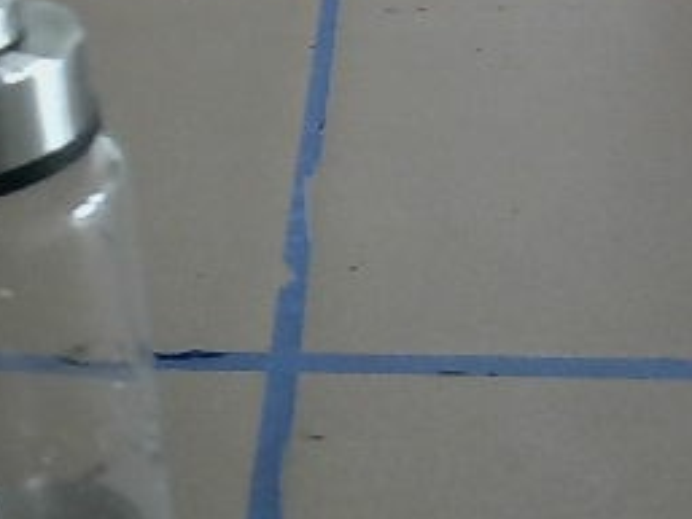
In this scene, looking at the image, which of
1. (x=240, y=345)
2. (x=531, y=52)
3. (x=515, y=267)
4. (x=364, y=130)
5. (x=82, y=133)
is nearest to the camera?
(x=82, y=133)

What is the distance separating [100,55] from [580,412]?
35.2 centimetres

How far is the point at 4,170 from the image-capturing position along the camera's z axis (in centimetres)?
17.6

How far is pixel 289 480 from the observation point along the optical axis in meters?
0.351

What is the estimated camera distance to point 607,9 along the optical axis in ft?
2.203

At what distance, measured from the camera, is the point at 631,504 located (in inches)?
13.59

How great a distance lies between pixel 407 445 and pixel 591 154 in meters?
0.205

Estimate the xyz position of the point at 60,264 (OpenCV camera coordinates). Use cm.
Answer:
(-4.3, 0.1, 18.4)

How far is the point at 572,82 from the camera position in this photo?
59.2 cm

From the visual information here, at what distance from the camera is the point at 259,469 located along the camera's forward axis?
356 millimetres

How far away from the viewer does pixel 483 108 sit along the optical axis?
1.857 ft

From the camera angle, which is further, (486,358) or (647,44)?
(647,44)

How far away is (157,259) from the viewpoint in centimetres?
45.4

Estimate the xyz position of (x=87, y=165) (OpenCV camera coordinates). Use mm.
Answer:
(-39, -14, 186)

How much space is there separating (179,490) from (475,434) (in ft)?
0.290

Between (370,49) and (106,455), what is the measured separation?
447 millimetres

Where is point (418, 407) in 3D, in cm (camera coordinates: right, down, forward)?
(2.2, 4.5, 38.1)

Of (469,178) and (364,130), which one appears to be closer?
(469,178)

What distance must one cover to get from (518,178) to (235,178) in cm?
11.4

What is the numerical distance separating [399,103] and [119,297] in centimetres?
38.8

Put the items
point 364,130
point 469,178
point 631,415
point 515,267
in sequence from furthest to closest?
point 364,130 → point 469,178 → point 515,267 → point 631,415

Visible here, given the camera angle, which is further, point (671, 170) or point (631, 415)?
point (671, 170)

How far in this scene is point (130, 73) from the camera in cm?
60.9
